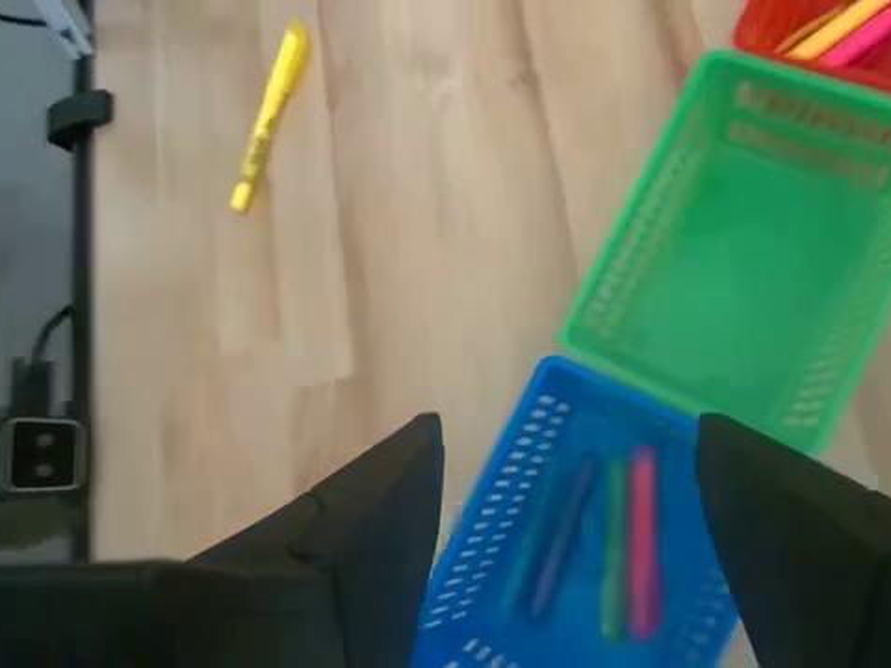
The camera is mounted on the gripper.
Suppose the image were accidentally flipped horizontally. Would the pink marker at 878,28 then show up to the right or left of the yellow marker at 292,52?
left
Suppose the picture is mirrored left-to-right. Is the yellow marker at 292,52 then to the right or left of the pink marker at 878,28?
right
